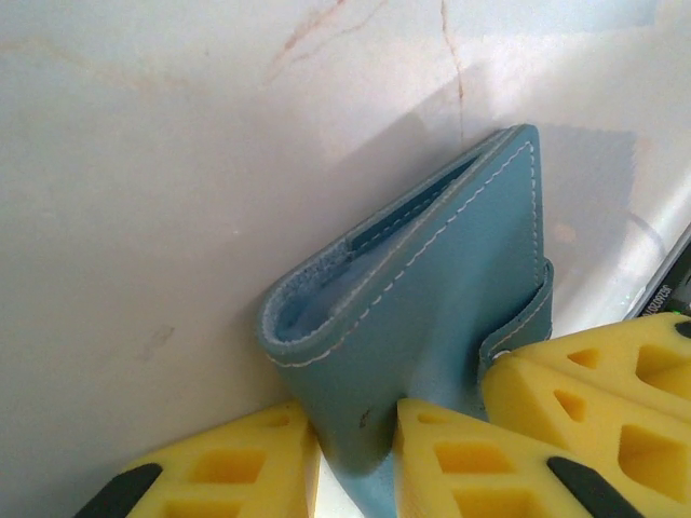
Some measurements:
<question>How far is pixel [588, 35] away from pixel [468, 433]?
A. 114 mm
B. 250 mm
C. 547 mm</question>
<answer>A</answer>
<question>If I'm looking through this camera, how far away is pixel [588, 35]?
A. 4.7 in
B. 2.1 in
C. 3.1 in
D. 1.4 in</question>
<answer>A</answer>
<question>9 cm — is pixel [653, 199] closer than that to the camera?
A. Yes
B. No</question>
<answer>B</answer>
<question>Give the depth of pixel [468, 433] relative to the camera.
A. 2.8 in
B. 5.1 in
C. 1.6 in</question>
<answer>A</answer>
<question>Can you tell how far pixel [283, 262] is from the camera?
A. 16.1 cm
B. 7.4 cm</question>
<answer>B</answer>
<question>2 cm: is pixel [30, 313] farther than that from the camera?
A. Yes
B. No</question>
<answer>A</answer>
